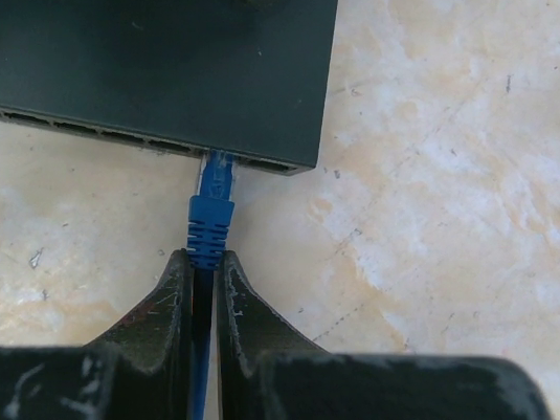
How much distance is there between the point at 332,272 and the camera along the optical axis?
0.167 meters

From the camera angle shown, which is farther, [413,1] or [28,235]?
[413,1]

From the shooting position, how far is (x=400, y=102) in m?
0.180

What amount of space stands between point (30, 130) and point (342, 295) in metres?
0.121

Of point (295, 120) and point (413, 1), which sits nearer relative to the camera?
point (295, 120)

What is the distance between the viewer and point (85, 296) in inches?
5.54

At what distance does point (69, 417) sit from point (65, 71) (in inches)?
4.40

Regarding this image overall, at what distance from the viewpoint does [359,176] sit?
6.79 inches

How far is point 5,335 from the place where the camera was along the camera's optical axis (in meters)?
0.133

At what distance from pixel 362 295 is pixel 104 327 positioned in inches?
3.58

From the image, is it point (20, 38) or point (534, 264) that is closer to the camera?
point (20, 38)

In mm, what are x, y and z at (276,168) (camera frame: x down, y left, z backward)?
(-14, 2, -153)

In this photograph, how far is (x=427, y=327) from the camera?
0.579 ft

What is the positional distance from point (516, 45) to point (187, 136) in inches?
5.87

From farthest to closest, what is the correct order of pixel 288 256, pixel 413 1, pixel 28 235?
pixel 413 1 > pixel 288 256 > pixel 28 235

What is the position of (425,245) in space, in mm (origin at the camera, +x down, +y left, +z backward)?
(13, -54, -178)

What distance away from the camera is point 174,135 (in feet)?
0.416

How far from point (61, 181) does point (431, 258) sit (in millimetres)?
136

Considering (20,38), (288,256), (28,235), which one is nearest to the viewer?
(20,38)

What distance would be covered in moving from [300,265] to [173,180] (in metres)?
0.054

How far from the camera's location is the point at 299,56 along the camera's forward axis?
0.138 meters

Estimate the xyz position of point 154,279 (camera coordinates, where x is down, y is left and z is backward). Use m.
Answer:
(0.023, 0.042, -0.148)

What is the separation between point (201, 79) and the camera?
0.129 metres
